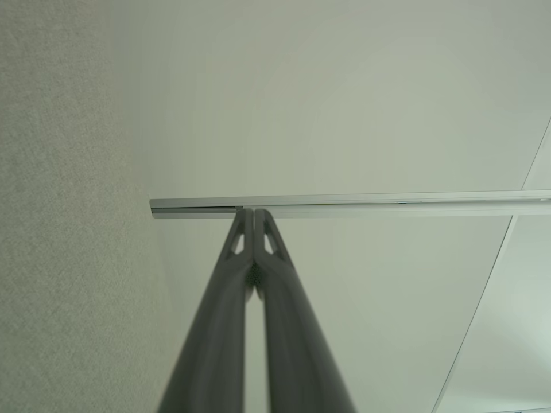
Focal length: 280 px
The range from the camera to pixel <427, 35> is 588 millimetres.
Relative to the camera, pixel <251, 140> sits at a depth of 677 millimetres.
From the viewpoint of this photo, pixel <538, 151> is 709 millimetres away.
